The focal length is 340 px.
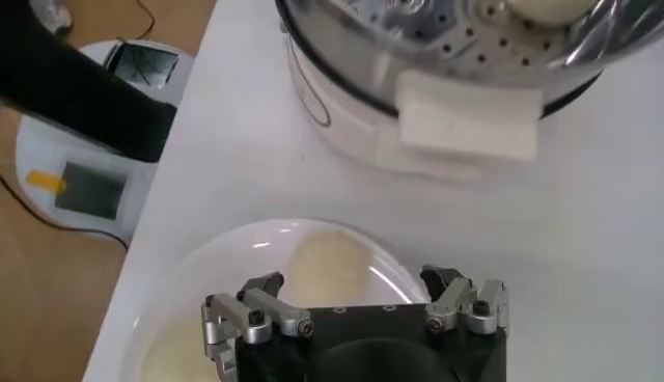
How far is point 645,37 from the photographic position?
0.204 m

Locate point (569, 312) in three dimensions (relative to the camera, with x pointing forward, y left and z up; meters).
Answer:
(0.378, -0.261, -0.129)

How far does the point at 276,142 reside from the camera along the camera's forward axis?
0.392m

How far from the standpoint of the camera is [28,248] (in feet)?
3.356

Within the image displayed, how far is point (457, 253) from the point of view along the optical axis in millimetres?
382

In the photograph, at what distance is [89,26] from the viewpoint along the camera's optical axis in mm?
1209

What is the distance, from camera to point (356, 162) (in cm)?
39.6

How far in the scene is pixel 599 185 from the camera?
1.366 feet

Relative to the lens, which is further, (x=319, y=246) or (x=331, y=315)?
(x=319, y=246)

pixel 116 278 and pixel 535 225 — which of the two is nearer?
pixel 535 225

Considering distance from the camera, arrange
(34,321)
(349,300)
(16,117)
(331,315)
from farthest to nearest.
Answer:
1. (16,117)
2. (34,321)
3. (349,300)
4. (331,315)

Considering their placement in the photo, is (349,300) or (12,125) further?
(12,125)

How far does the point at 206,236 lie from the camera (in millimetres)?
360

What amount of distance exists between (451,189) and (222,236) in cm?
25.9

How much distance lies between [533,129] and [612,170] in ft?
1.043

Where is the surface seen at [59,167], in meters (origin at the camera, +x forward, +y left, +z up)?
(0.844, 0.688, 0.075)

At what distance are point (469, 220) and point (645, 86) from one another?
314 mm

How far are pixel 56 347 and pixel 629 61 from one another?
1.438m

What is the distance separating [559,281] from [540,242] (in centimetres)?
4.8

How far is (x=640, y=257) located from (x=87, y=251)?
128.6 centimetres

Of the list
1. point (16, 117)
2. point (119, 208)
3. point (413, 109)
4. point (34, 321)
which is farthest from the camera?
point (16, 117)

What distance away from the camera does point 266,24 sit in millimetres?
427

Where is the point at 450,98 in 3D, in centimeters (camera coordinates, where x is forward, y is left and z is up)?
(20.3, -6.9, 5.9)
